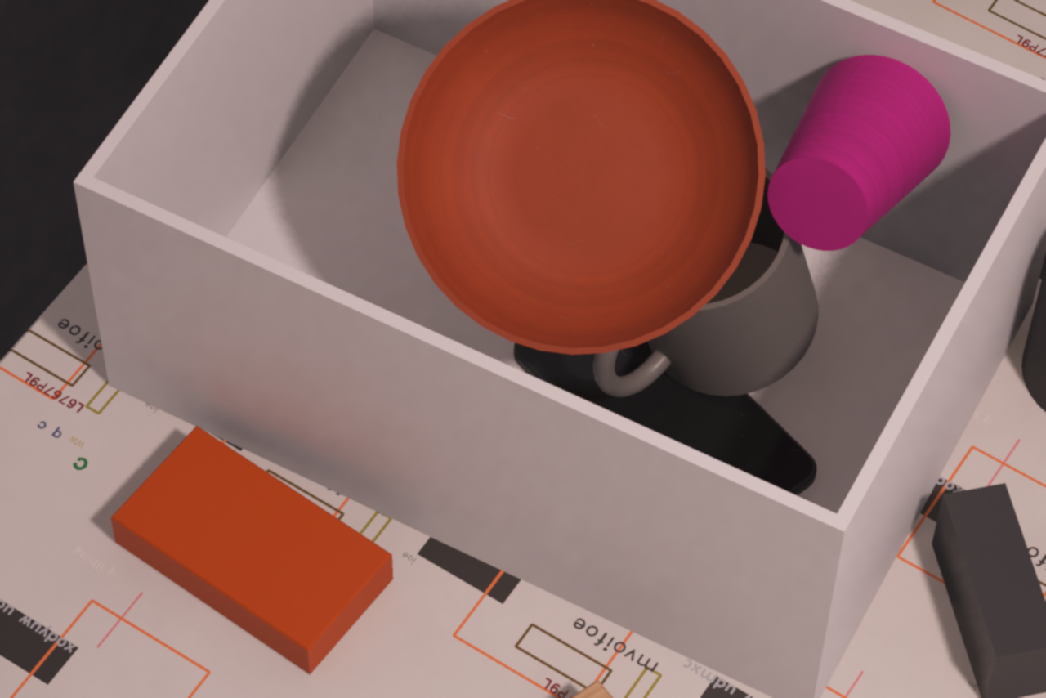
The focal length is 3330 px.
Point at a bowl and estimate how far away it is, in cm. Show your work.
Location: (581, 172)
Edges: (397, 177), (764, 177)
Size in pixels = 764 - 397 = 367 px
Real size ≈ 16.8 cm
Depth = focal length · real size / size in pixels = 3330 · 16.8 / 367 = 152.4 cm
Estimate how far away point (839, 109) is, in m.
1.530
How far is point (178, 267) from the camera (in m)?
1.504
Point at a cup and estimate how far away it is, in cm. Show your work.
Location: (857, 151)
Edges: (777, 223), (924, 77)
Size in pixels = √((924 - 777)² + (223 - 77)²) = 207 px
Real size ≈ 10.1 cm
Depth = focal length · real size / size in pixels = 3330 · 10.1 / 207 = 162.5 cm
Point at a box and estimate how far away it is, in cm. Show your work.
Location: (252, 549)
Edges: (149, 477), (357, 619)
Size in pixels = √((357 - 149)² + (619 - 477)²) = 252 px
Real size ≈ 12.1 cm
Depth = focal length · real size / size in pixels = 3330 · 12.1 / 252 = 159.9 cm
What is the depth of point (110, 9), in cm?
208.9
